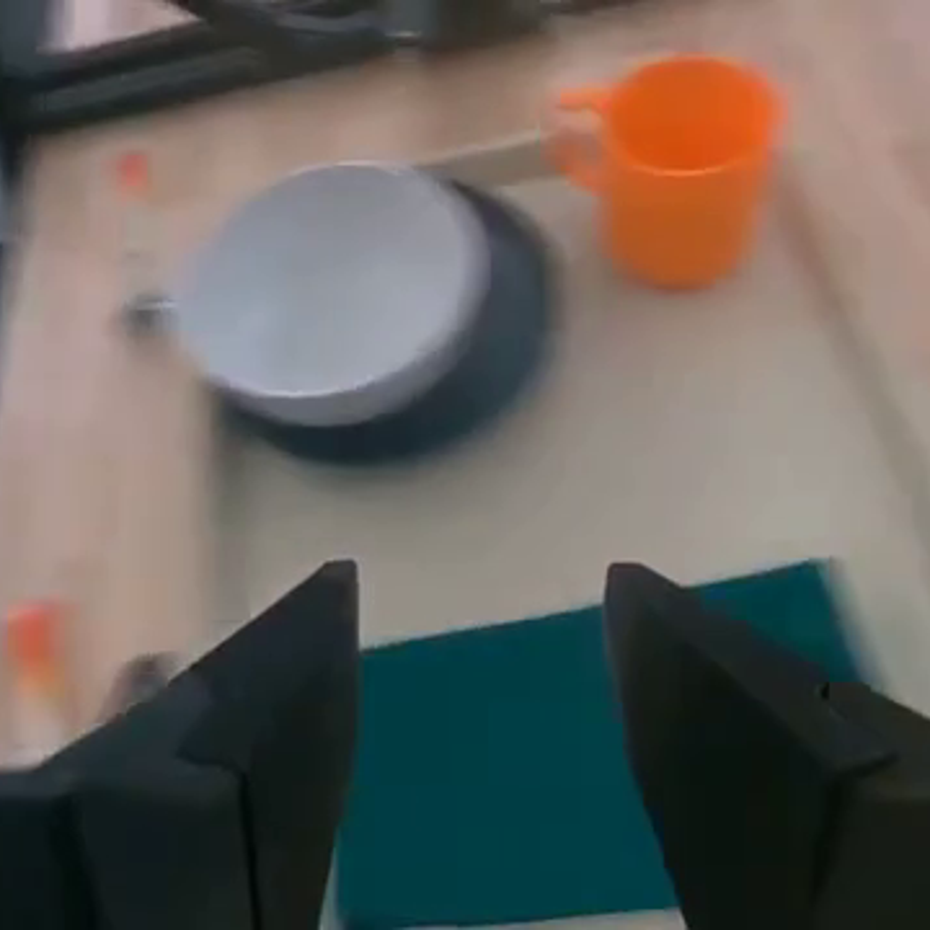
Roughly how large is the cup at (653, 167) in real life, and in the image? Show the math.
Real span ≈ 11.0 cm
Endpoints: (630, 271), (680, 55)
Span in pixels = √((680 - 630)² + (271 - 55)²) = 222 px
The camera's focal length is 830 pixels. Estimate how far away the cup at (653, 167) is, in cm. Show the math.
Distance from the camera = focal length × real span / span in pixels = 830 × 11.0 / 222 = 41.1 cm
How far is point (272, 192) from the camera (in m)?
0.44
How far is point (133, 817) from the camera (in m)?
0.04
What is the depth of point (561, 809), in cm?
33.8
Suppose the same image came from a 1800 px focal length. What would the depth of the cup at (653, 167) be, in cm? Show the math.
Distance from the camera = focal length × real span / span in pixels = 1800 × 11.0 / 222 = 89.2 cm
